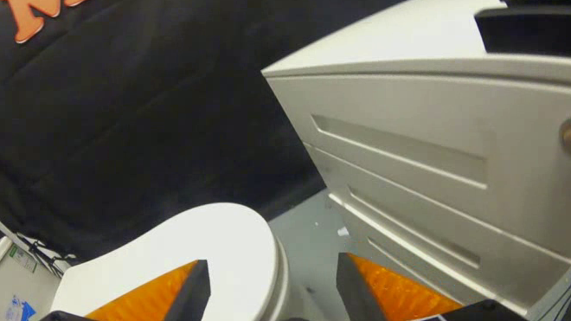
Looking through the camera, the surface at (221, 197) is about 115 cm away.
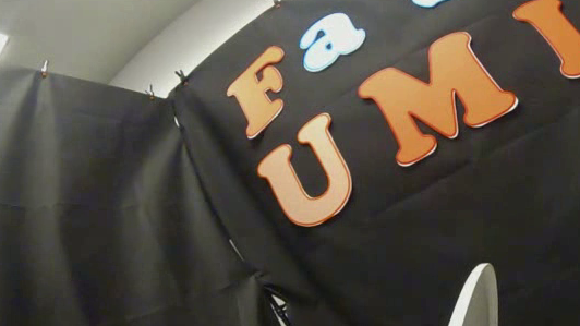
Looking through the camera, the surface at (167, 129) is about 154 cm away.
